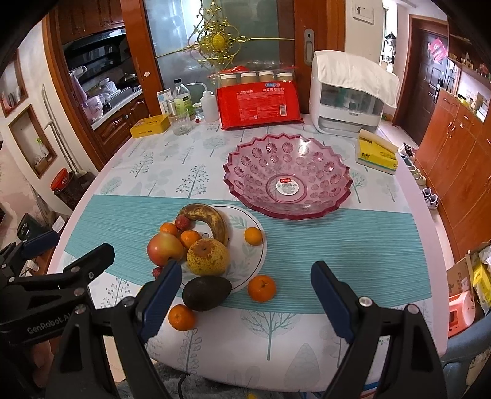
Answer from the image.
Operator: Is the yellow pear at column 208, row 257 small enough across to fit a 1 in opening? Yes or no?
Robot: no
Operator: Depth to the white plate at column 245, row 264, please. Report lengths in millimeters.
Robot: about 335 mm
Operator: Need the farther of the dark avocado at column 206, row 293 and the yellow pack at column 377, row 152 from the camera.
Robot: the yellow pack
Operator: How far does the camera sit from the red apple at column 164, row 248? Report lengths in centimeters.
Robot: about 29.9 cm
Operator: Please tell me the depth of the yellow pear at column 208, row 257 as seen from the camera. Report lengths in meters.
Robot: about 0.286 m
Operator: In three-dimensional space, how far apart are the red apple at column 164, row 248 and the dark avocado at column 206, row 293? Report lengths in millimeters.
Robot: about 108 mm
